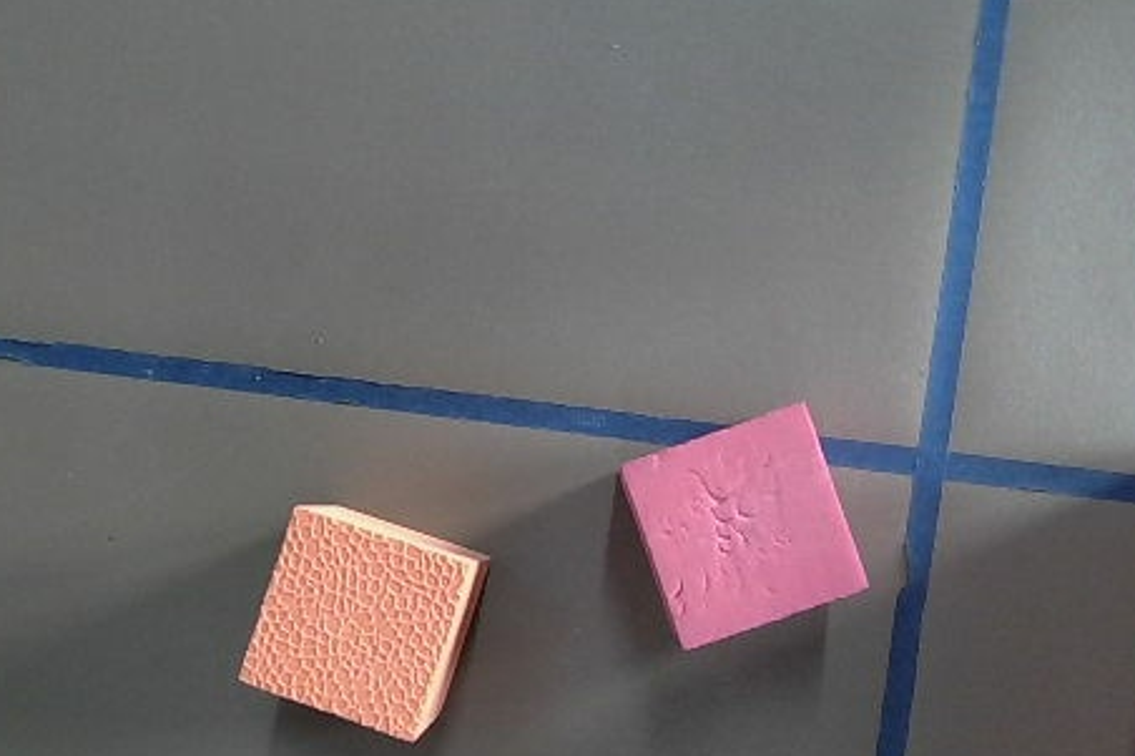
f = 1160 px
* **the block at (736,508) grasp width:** 5.9 centimeters
